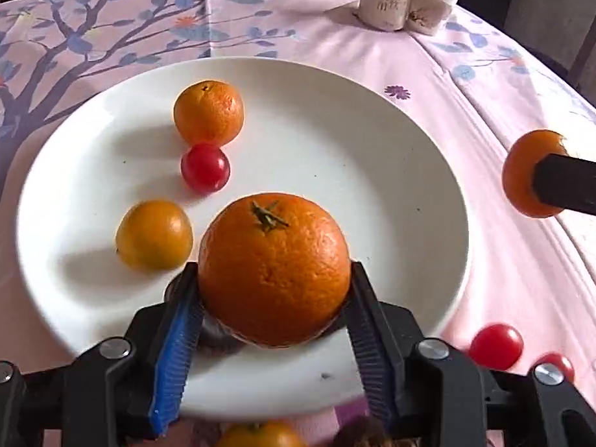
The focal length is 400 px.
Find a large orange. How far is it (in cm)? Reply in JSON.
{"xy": [272, 267], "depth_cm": 9.9}
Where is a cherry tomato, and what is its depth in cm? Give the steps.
Location: (204, 169)
Opposite edges: (187, 151), (223, 187)
Apparent size = √((223 - 187)² + (187 - 151)²) = 51 px
True size ≈ 3.0 cm
Depth = focal length · true size / apparent size = 400 · 3.0 / 51 = 23.5 cm
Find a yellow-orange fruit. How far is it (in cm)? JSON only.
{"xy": [153, 235], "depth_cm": 17.9}
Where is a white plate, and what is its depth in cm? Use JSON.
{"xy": [408, 202], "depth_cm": 24.4}
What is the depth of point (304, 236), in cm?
10.5
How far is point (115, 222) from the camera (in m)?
0.22
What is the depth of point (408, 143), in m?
0.26
